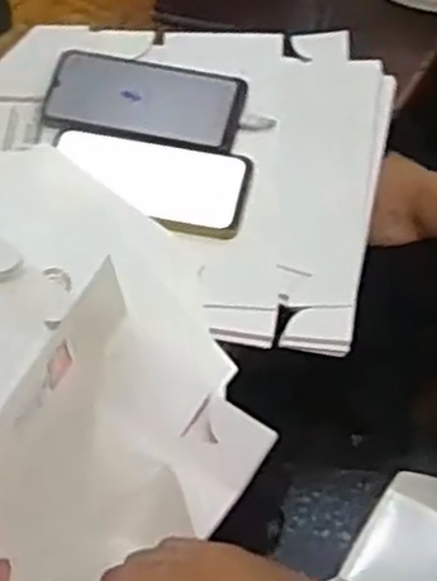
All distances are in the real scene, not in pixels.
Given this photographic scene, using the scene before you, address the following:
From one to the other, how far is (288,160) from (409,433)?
60.6 cm

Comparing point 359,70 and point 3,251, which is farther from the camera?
point 359,70

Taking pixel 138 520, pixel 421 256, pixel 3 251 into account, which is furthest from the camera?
pixel 421 256

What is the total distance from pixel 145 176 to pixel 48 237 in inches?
3.75

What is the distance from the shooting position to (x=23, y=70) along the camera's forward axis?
2.484 ft

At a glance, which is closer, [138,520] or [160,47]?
[138,520]

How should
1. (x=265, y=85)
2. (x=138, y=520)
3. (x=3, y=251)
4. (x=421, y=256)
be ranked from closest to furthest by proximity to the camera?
(x=138, y=520) < (x=3, y=251) < (x=265, y=85) < (x=421, y=256)

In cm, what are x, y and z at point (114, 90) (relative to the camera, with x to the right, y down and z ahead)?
(-9.0, -17.2, 74.1)

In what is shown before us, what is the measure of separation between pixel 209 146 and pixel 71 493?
32.5 cm

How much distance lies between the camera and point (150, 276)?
2.103 ft

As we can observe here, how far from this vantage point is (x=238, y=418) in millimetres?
574

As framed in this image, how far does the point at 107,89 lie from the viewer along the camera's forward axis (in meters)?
0.742

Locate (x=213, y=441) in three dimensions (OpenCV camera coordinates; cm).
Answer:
(-0.3, 10.5, 57.2)

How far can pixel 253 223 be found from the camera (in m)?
0.681

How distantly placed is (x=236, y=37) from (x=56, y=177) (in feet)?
0.727

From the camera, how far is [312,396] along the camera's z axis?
3.928 ft

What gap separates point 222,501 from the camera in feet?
1.813

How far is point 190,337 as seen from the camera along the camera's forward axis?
622mm

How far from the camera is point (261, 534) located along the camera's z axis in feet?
4.118

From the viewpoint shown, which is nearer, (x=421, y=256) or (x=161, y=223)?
(x=161, y=223)

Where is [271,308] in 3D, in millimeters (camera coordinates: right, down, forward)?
(40, 14, 637)

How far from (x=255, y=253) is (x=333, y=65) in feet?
0.662

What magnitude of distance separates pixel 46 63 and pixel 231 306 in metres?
0.295
